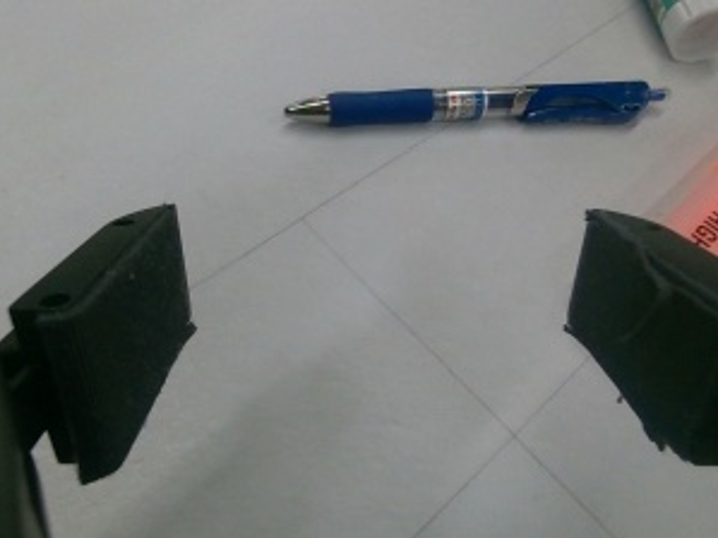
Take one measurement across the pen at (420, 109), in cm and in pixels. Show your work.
Actual span ≈ 14.5 cm
Edges: (289, 115), (661, 100)
Span in the image = √((661 - 289)² + (115 - 100)²) = 372 px
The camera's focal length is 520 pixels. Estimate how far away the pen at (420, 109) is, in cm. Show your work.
Distance from the camera = focal length · actual span / span in the image = 520 · 14.5 / 372 = 20.3 cm
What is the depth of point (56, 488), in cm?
12.8
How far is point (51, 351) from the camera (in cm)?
7.1
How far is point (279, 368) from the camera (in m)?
0.147
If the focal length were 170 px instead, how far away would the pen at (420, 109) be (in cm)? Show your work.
Distance from the camera = focal length · actual span / span in the image = 170 · 14.5 / 372 = 6.6 cm
